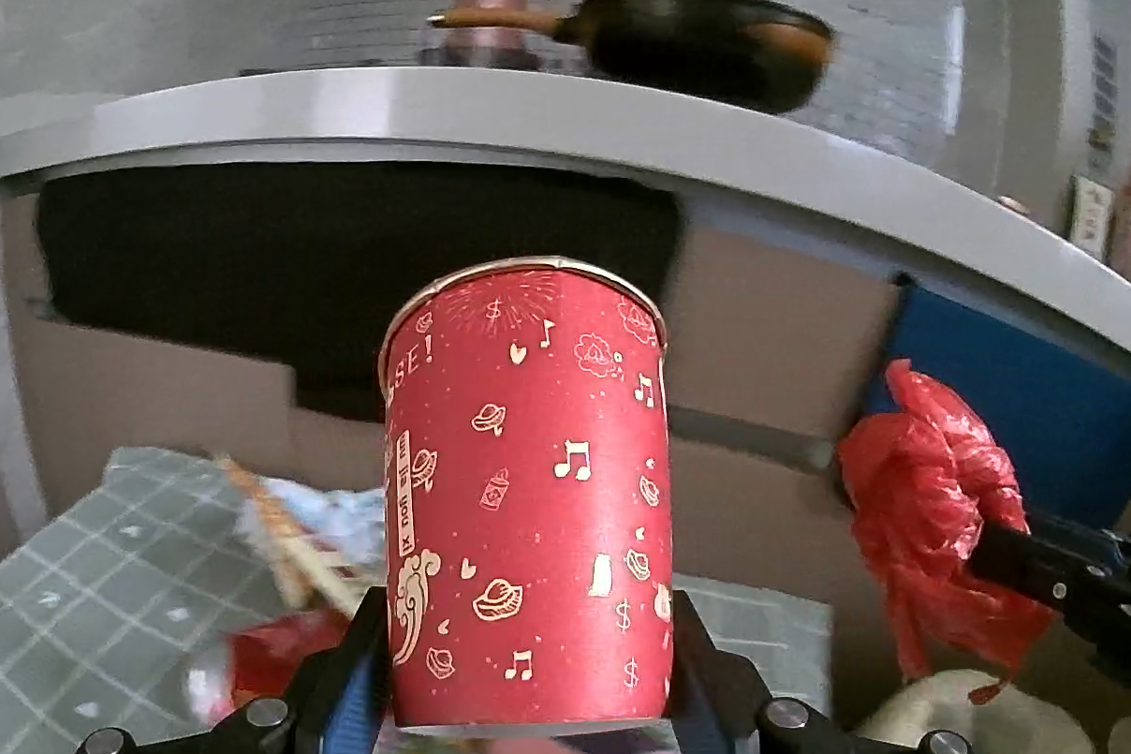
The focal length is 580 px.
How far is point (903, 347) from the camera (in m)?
0.336
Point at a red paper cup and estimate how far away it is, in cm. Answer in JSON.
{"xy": [528, 499], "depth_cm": 9.1}
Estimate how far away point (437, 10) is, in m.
0.761
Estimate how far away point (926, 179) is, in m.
0.271
